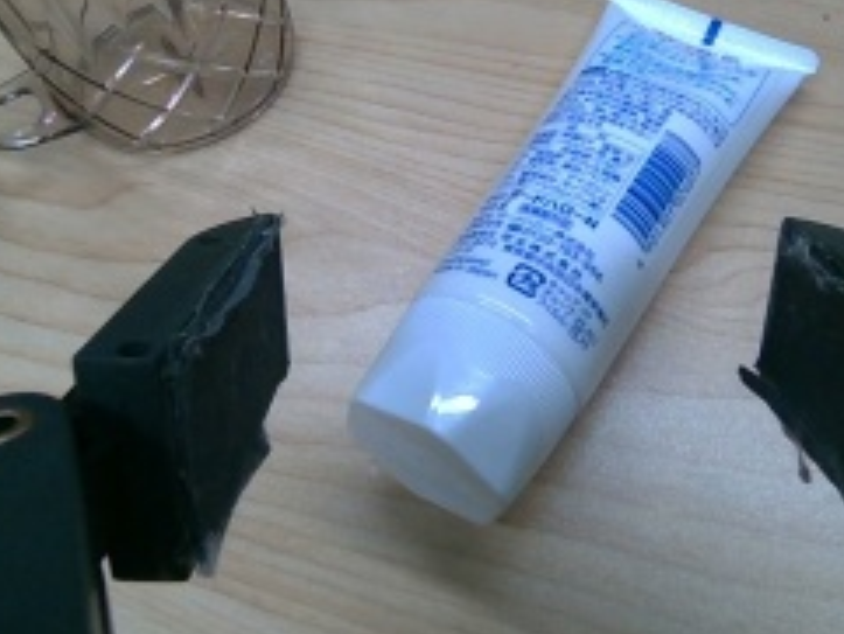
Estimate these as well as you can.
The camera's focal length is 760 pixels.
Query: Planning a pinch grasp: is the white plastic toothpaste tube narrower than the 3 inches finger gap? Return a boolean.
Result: true
